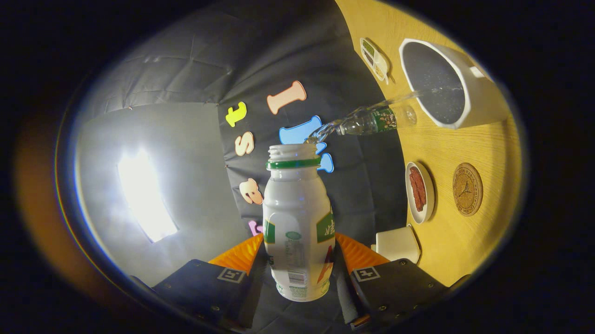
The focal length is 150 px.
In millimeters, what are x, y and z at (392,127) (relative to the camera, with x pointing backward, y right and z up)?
(-307, 217, 127)

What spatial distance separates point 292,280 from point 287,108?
94.1 cm

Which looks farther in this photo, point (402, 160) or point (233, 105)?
point (233, 105)

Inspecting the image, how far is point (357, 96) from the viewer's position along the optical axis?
0.654 metres

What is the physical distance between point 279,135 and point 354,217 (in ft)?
2.343

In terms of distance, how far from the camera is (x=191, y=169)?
3.619ft

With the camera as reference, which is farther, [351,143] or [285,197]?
[351,143]

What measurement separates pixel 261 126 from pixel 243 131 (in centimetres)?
18.4

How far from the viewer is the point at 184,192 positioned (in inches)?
41.18

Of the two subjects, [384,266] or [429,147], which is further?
[429,147]

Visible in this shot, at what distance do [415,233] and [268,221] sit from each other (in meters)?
0.530

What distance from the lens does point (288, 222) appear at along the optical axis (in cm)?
9.0

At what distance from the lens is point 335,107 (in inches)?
28.37

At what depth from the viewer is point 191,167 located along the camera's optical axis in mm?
1103

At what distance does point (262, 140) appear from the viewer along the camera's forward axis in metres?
0.978

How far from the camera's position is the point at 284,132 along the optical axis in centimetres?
89.1

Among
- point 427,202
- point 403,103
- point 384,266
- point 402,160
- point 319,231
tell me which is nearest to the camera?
point 384,266

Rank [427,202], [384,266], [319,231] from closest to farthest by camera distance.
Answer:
[384,266] < [319,231] < [427,202]

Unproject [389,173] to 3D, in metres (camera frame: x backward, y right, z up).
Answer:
(-0.656, 0.421, -0.001)

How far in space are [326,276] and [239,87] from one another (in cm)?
130.7

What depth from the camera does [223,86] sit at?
95.1cm

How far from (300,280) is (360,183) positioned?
70.5 centimetres

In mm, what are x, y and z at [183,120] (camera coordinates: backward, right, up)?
(-999, -1085, 554)
